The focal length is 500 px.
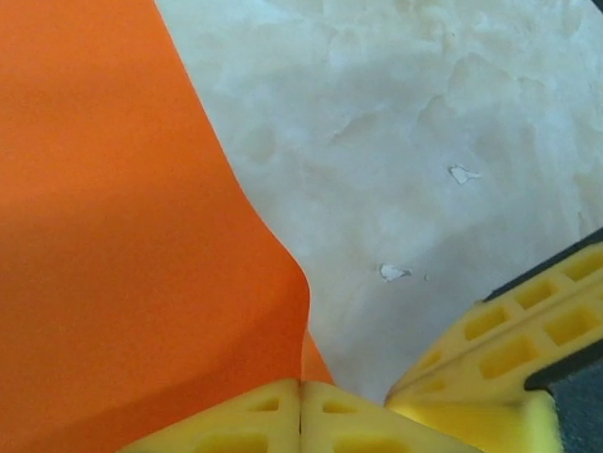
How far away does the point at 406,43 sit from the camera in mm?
180

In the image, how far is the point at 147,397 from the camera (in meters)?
0.108

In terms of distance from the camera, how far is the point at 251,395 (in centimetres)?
8.4

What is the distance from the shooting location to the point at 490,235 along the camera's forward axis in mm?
181

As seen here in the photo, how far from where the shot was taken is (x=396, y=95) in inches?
6.73

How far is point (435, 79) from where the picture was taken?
0.184 meters

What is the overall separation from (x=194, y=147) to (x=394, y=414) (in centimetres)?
8.2

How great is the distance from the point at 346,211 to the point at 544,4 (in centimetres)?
17.3

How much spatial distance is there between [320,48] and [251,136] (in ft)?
0.140

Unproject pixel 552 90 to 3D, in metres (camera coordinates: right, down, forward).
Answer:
(0.115, -0.062, 0.226)

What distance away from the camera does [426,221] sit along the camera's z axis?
0.544 ft

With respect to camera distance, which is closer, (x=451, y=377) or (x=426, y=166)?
(x=451, y=377)

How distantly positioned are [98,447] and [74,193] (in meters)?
0.054

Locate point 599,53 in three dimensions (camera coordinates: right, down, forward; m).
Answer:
(0.158, -0.091, 0.260)

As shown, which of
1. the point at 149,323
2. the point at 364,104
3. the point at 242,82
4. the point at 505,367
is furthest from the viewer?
the point at 364,104

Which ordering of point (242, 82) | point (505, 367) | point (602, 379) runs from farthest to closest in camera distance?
point (242, 82) > point (505, 367) > point (602, 379)

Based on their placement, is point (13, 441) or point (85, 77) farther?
point (85, 77)

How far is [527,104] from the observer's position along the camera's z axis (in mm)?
213

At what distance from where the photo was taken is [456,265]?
169 mm

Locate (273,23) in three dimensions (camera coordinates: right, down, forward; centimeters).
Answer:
(-0.8, -6.2, 14.9)

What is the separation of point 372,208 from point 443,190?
0.034m

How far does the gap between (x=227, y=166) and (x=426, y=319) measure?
0.259 ft

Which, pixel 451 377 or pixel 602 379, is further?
pixel 451 377
